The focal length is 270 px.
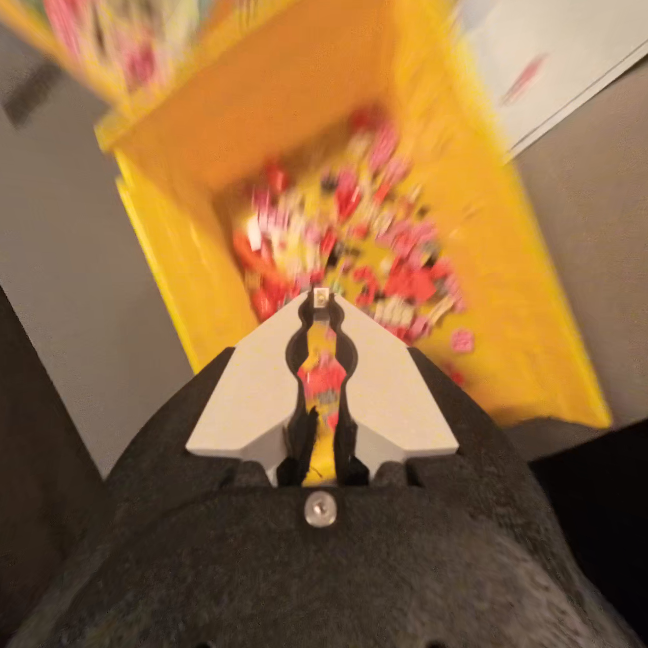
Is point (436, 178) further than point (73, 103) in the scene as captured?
No

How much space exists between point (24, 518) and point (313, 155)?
2.181 m

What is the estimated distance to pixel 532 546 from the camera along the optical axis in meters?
0.049

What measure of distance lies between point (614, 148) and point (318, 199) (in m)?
0.232

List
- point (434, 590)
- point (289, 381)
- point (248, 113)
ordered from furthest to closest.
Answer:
1. point (248, 113)
2. point (289, 381)
3. point (434, 590)

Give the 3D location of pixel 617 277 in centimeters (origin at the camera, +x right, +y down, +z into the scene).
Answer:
(23.2, -3.7, 21.4)

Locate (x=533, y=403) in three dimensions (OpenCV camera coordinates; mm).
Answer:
(145, 55, 189)

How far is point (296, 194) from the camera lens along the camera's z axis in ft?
0.847

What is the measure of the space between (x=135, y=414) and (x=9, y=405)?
5.534ft

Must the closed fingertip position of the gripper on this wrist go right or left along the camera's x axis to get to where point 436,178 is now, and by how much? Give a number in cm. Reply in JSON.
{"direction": "right", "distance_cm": 8.3}

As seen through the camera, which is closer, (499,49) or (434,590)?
(434,590)

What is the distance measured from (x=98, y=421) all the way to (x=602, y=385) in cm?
52.2

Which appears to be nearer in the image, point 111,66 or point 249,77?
point 249,77

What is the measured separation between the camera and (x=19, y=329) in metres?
1.284

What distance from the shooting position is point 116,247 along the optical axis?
0.308 meters

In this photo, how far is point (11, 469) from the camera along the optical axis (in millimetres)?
1361

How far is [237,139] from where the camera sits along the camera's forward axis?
0.223 meters

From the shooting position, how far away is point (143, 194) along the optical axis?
197mm

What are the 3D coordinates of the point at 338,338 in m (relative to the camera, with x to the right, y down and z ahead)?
(0.006, 0.006, 0.107)

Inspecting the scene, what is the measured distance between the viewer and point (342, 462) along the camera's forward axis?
23.3 centimetres

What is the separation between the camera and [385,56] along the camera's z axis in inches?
7.81

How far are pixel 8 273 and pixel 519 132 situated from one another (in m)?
0.577

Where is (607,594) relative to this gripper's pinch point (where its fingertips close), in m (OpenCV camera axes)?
(0.332, 0.332, 0.167)

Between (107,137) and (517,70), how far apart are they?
307mm

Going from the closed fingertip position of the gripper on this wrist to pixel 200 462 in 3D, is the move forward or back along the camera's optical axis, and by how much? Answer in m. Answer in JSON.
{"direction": "back", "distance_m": 0.091}

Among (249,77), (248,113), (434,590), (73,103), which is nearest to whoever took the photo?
(434,590)

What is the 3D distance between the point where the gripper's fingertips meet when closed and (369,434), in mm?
95
